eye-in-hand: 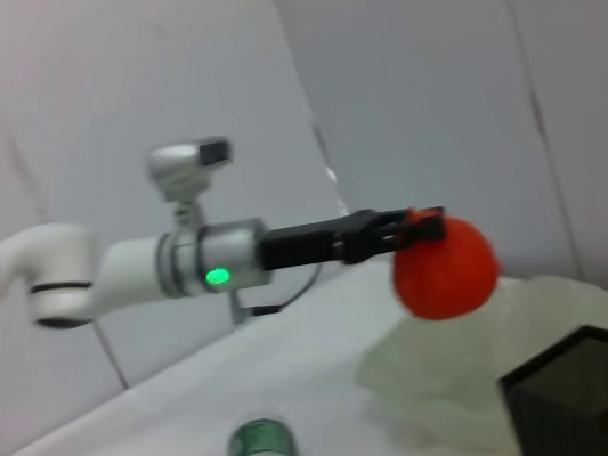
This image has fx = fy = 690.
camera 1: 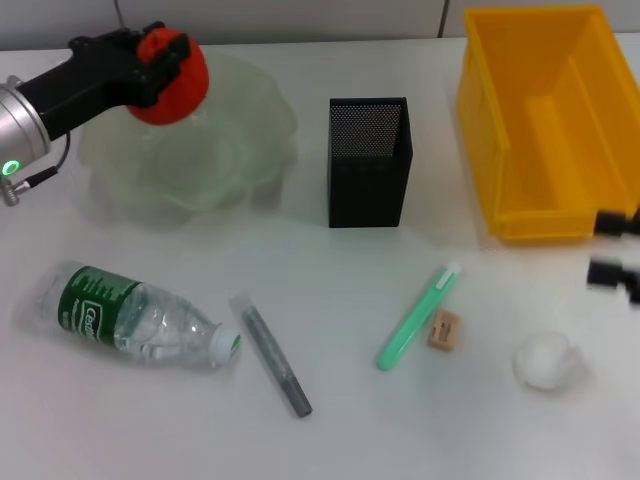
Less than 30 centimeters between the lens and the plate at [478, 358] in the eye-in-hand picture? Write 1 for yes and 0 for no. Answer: 0
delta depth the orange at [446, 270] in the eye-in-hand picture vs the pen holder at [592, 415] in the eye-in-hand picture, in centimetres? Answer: Something like 17.0 centimeters.
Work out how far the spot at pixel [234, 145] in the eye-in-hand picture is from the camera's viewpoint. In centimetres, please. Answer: Around 100.5 centimeters.
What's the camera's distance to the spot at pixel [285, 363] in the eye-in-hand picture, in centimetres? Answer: I'd say 81.0 centimeters.
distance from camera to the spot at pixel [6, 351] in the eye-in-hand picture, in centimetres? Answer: I'd estimate 85.5 centimeters.
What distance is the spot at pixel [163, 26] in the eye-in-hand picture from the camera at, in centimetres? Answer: I'd estimate 95.8 centimeters.
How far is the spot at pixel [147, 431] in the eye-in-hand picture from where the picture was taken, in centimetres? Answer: Roughly 77.2 centimeters from the viewpoint.
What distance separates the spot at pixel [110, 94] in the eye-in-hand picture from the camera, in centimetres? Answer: I'd estimate 92.1 centimeters.
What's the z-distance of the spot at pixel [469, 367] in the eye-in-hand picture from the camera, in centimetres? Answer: Depth: 62.5 centimeters.
